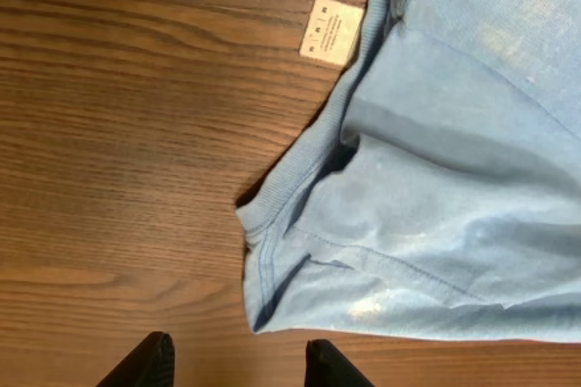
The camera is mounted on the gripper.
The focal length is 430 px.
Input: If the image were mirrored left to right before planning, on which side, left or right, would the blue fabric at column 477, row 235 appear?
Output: left
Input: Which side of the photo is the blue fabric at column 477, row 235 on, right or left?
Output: right
